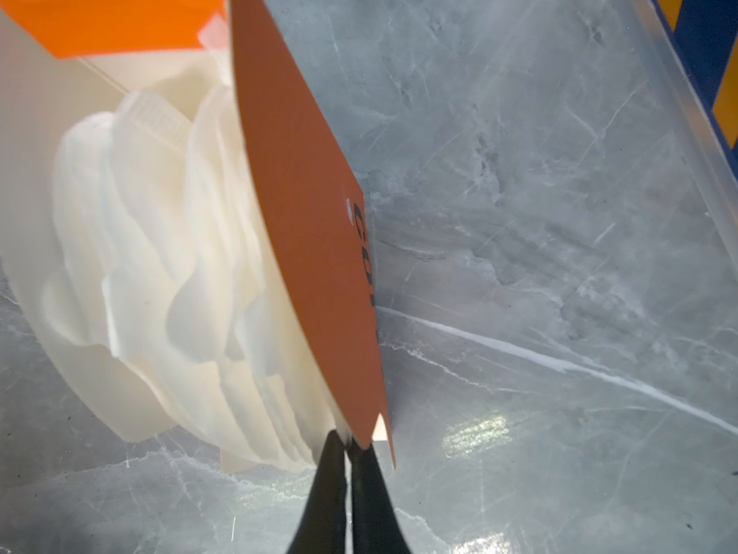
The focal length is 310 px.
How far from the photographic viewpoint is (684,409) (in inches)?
6.20

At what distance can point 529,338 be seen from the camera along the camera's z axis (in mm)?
164

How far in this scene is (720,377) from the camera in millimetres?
157

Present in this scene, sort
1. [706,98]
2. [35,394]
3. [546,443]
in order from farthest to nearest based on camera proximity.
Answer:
1. [706,98]
2. [35,394]
3. [546,443]

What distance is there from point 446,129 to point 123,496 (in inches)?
10.52

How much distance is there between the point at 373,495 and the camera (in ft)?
0.228

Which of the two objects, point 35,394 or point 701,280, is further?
point 35,394

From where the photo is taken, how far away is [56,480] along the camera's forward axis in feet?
0.578

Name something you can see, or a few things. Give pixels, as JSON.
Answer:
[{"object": "orange pack", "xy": [304, 215]}]

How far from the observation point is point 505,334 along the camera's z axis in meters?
0.165

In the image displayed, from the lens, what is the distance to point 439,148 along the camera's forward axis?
176 millimetres

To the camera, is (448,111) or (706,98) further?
(706,98)

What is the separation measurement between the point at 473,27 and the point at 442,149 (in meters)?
0.071

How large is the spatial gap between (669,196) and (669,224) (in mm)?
14

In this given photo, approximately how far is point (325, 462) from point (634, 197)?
19.0 cm

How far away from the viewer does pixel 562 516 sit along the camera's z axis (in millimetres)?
157

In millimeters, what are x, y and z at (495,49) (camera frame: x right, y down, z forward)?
(72, -121, 178)

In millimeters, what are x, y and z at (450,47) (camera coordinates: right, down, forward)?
(47, -125, 180)
